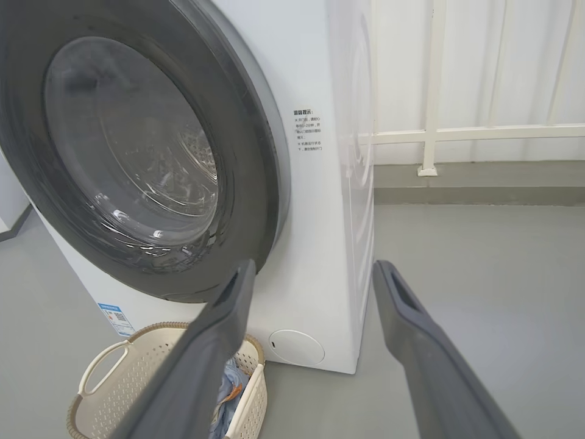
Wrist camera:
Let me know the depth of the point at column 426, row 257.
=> 0.822 m.
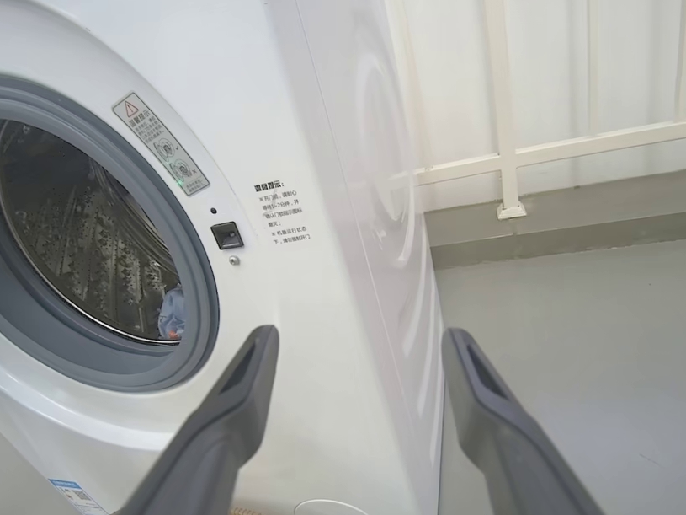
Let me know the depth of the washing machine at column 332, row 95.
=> 0.303 m.
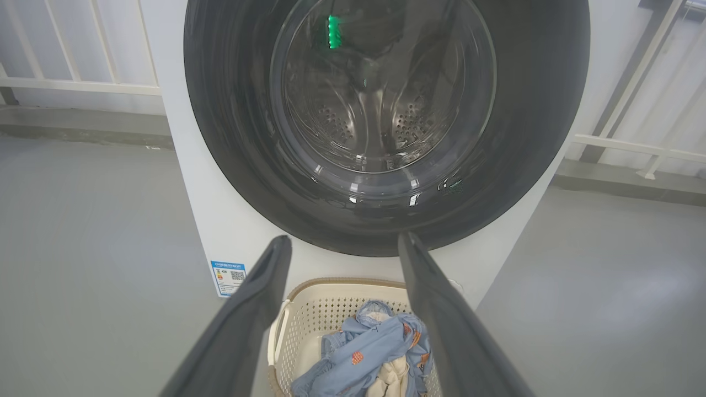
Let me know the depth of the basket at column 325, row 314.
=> 0.534 m.
